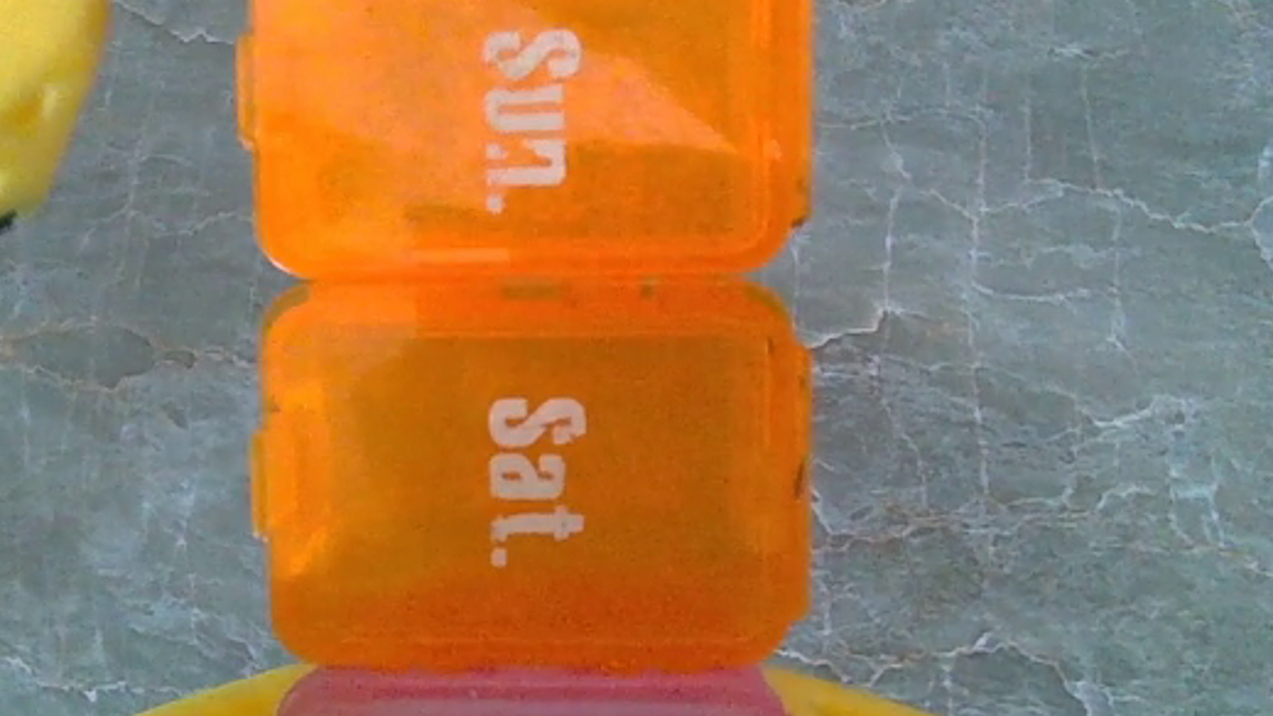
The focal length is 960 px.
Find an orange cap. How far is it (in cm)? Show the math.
Position in the image: (523, 72)
Edges: (238, 73), (807, 68)
Span in the image = √((807 - 238)² + (73 - 68)²) = 569 px
True span ≈ 4.1 cm
Distance from the camera = focal length · true span / span in the image = 960 · 4.1 / 569 = 6.9 cm
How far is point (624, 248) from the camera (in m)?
0.07
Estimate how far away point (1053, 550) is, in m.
0.16
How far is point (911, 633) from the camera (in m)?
0.17
